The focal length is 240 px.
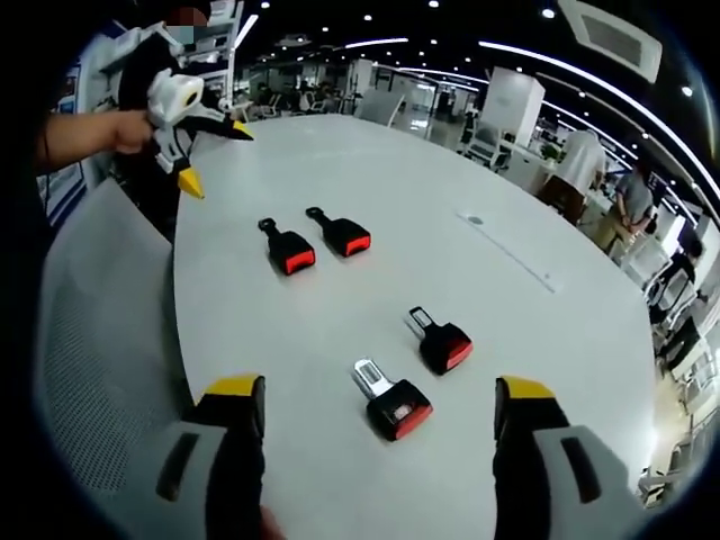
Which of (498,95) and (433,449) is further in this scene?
(498,95)

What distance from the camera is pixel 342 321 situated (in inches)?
11.08

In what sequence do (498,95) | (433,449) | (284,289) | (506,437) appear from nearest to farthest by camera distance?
(506,437), (433,449), (284,289), (498,95)

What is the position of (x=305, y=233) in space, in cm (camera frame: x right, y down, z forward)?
(-10.8, -7.0, 39.3)

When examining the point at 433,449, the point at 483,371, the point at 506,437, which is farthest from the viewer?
the point at 483,371

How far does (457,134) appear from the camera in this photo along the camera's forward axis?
173.30 inches

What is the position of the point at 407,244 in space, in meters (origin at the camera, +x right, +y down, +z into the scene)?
(0.068, -0.051, 0.406)

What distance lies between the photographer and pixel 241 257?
33.5 centimetres

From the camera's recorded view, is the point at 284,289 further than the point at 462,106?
No

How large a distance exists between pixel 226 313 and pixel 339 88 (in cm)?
659.3

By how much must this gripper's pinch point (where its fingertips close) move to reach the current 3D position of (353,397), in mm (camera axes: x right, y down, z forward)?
(-19, 62, 91)

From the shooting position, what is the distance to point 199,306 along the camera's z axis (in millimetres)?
259

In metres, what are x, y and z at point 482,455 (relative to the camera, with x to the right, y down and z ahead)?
(0.120, 0.191, 0.176)

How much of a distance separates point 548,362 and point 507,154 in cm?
312.9

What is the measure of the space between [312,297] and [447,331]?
0.17 m

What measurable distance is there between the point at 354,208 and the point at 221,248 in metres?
0.27

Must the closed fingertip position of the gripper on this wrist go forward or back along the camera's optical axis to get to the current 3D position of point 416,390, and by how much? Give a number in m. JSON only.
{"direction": "forward", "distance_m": 0.074}

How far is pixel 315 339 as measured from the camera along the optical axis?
0.26m

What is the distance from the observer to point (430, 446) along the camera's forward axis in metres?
0.18

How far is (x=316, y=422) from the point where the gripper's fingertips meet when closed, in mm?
117

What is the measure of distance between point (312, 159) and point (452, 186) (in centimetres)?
44.4

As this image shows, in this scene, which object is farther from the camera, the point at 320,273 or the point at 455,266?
the point at 455,266

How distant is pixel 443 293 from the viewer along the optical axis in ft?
1.10

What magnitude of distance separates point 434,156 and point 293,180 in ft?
2.10

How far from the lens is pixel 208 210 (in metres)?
0.42

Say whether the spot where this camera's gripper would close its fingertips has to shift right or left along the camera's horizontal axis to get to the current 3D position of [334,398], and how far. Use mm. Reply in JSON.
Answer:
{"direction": "left", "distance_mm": 38}

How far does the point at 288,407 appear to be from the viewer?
0.20 meters
